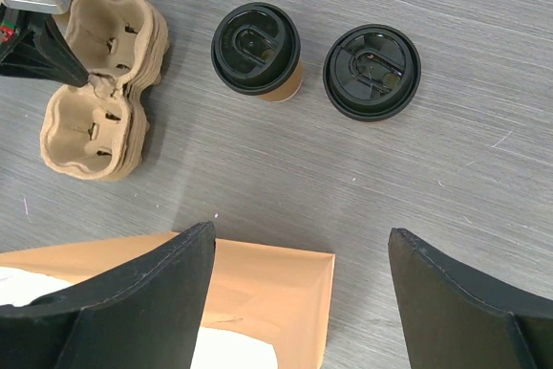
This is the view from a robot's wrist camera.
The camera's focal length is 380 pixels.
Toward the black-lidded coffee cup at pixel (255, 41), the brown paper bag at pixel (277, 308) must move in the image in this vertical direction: up.
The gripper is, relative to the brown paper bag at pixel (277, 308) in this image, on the right.
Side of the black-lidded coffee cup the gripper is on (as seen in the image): right
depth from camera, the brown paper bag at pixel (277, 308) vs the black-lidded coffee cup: closer
